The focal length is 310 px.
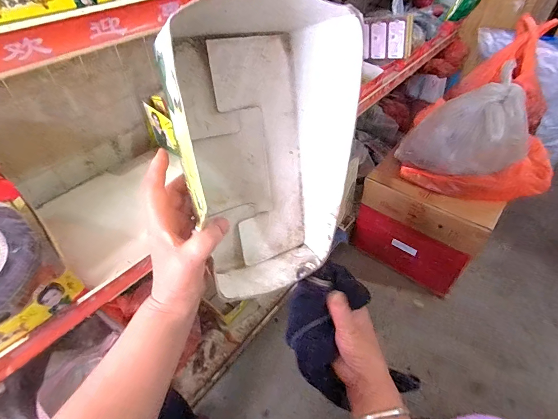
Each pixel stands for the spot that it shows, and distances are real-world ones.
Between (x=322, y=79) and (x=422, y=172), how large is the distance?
0.746m

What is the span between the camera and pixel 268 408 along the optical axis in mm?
831

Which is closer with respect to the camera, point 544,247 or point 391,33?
point 391,33

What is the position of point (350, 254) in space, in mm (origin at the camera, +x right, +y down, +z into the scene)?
(256, 160, 1111)

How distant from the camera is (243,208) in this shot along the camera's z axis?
1.127 ft

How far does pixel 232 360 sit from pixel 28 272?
536mm

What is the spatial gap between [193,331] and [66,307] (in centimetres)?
43.7

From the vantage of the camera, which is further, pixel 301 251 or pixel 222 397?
pixel 222 397

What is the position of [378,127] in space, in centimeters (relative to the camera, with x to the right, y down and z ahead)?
(45.0, -37.0, 138.5)

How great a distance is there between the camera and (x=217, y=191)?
0.327 meters

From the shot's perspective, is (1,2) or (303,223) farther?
(303,223)

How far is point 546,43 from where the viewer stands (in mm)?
1003

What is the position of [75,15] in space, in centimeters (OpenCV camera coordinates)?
(-19.6, -18.7, 29.0)

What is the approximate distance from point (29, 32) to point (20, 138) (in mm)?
414

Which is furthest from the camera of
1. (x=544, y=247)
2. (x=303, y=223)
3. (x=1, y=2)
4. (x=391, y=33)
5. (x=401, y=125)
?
(x=401, y=125)

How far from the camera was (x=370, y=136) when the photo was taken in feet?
4.624

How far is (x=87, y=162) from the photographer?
0.680 metres

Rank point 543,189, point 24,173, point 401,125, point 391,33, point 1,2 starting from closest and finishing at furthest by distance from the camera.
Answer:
point 1,2 < point 24,173 < point 543,189 < point 391,33 < point 401,125

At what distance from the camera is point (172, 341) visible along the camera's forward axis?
0.286 meters

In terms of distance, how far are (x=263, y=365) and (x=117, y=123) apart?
746mm

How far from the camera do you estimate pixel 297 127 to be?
0.337m

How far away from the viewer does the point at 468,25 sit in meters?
1.271

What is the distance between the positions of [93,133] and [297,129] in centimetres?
52.5
